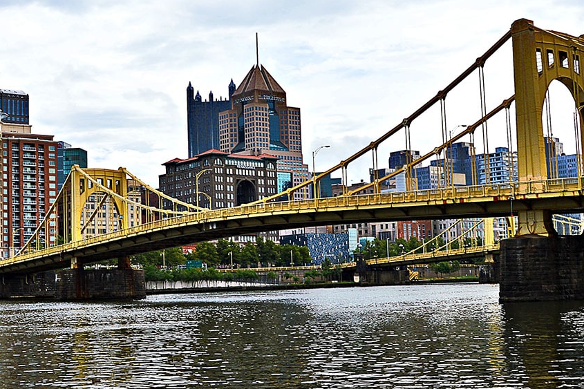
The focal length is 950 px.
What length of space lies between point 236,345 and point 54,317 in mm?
35376

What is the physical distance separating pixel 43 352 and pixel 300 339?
498 inches

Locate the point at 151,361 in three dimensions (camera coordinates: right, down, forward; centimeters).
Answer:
(-599, 707, 4031)

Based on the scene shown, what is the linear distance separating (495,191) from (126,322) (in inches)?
1175

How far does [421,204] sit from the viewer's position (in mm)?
77208

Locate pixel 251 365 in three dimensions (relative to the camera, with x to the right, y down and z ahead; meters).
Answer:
(-1.61, 6.74, 37.47)

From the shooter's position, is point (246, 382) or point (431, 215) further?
point (431, 215)

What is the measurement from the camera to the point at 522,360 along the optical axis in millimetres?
36461

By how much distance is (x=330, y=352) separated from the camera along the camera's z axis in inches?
1642

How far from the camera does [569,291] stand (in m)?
72.7

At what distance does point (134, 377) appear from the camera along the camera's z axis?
35.0 metres

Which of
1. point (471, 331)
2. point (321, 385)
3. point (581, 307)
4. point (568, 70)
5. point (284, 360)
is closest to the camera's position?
point (321, 385)

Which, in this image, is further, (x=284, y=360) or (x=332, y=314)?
(x=332, y=314)

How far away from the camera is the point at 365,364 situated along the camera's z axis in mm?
36762

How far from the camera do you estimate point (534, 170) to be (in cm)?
7353

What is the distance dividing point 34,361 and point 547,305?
39.9 meters

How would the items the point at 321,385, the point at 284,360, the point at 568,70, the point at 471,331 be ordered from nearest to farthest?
the point at 321,385, the point at 284,360, the point at 471,331, the point at 568,70

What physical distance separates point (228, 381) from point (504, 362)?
35.2ft

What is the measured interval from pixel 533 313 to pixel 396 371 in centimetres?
2852

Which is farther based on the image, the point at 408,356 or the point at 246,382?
the point at 408,356

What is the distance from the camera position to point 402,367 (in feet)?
116

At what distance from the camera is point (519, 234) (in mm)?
73973

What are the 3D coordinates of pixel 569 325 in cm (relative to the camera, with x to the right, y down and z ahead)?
(1492, 701, 5100)
